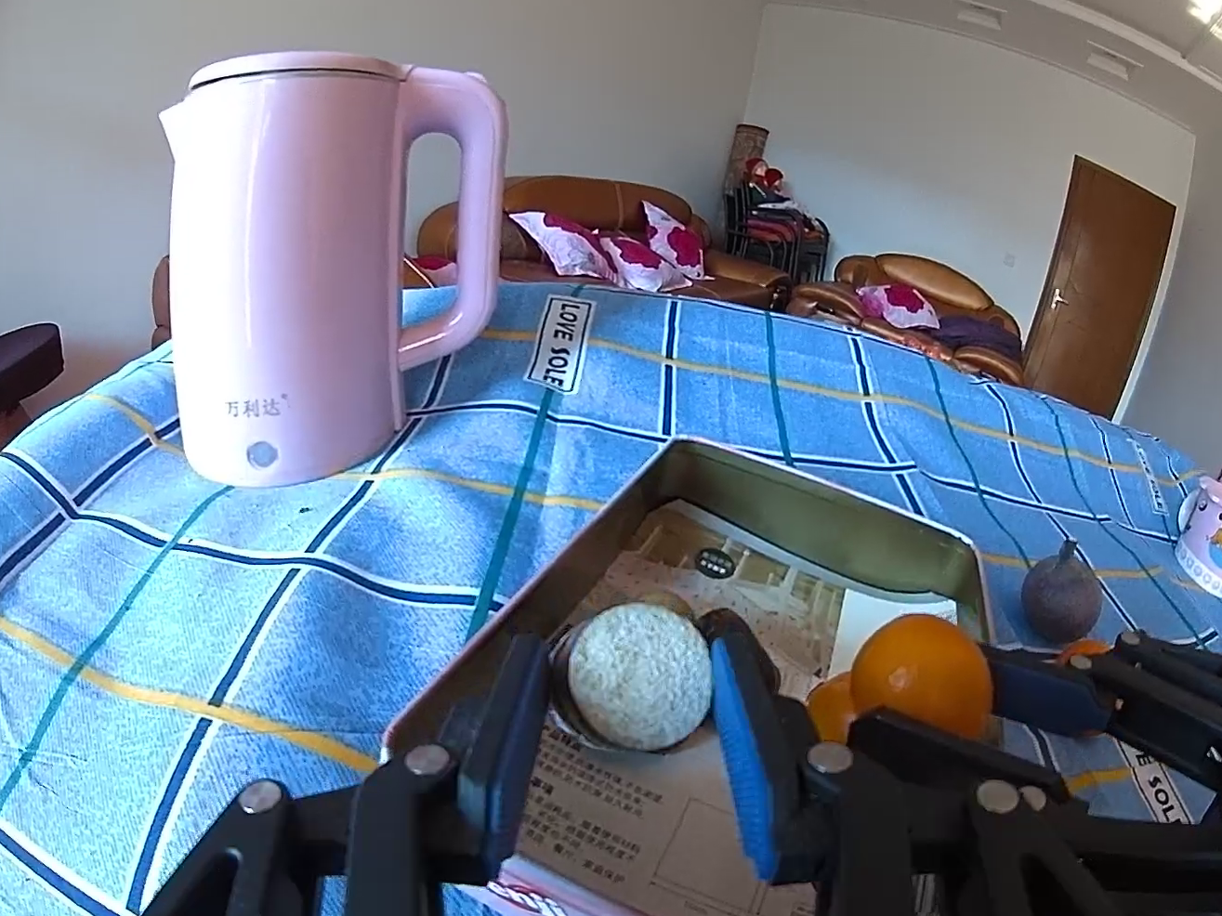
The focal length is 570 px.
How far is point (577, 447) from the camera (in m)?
0.314
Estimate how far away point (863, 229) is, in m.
3.604
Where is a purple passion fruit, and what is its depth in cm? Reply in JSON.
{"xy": [1061, 597], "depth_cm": 22.2}
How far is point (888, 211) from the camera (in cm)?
343.8
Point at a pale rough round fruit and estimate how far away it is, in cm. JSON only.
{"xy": [641, 676], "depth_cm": 10.8}
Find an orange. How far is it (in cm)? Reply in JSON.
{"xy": [922, 673], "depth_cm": 11.6}
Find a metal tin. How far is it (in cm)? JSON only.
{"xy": [794, 504], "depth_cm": 25.2}
